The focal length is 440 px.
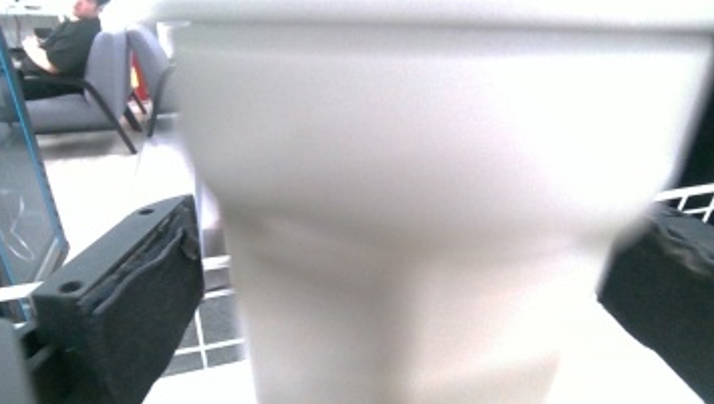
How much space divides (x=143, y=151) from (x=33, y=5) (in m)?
1.37

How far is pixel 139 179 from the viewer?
262.6 centimetres

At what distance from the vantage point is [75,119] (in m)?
2.80

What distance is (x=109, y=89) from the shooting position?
9.287ft

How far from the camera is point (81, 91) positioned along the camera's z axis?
2788mm

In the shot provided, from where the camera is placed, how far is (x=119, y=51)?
2.80 metres

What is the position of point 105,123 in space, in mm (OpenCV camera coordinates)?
(-1713, -535, 2934)

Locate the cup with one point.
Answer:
(429,218)

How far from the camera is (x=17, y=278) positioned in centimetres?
126.3

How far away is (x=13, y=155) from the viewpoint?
1.34 metres

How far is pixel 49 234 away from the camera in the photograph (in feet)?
5.11

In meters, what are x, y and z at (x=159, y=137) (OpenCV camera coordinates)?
(-1.528, -0.499, 3.351)
